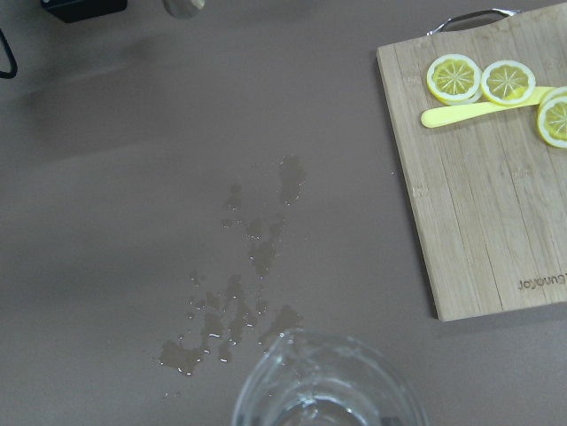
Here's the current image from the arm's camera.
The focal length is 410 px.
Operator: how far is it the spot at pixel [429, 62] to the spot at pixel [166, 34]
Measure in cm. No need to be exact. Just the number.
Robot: 35
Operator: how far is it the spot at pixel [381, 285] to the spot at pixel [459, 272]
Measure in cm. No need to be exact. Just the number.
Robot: 8
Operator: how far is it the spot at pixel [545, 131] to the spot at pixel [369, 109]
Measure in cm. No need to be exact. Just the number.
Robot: 19
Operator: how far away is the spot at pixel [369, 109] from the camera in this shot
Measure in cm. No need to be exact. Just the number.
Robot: 51
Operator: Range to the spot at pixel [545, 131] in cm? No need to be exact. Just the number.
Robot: 45
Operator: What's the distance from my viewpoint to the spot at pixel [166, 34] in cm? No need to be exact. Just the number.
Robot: 57
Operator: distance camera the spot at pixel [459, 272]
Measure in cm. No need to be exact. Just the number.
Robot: 44
